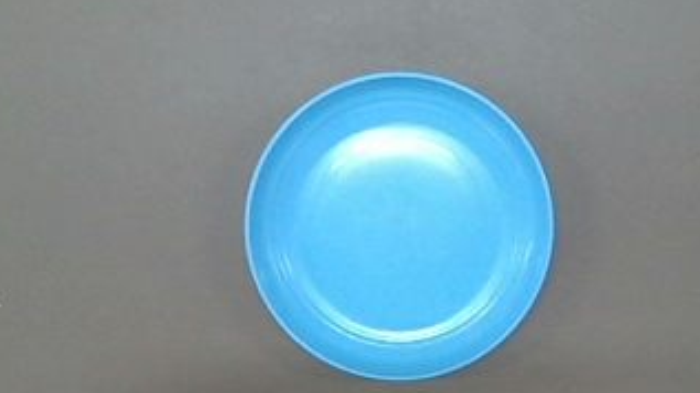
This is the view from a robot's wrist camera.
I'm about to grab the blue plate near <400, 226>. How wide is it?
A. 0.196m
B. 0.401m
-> A.
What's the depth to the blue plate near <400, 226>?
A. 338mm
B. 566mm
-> B.
